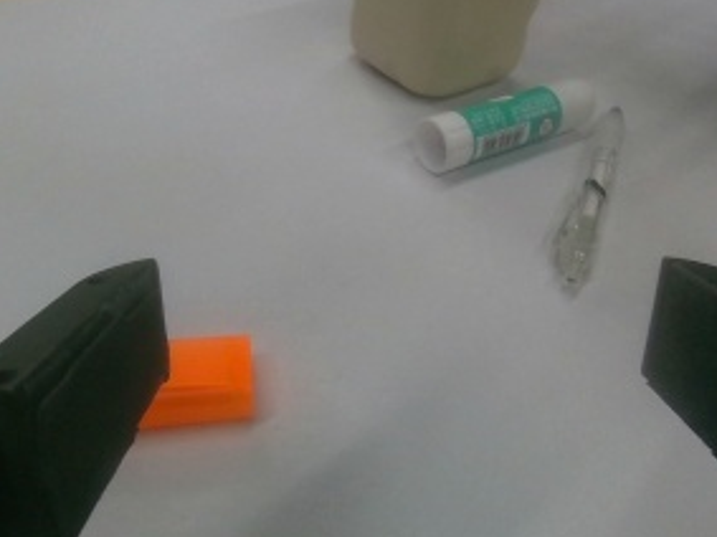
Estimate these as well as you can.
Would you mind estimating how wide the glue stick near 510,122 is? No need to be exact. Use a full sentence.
A grasp on the glue stick near 510,122 requires a jaw opening of about 23 mm.
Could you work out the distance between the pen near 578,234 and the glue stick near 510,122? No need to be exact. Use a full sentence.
Taking depth into account, the pen near 578,234 and the glue stick near 510,122 are 64 mm apart.
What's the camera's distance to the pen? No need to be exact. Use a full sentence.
The estimated depth of the pen from the camera is 220 mm.
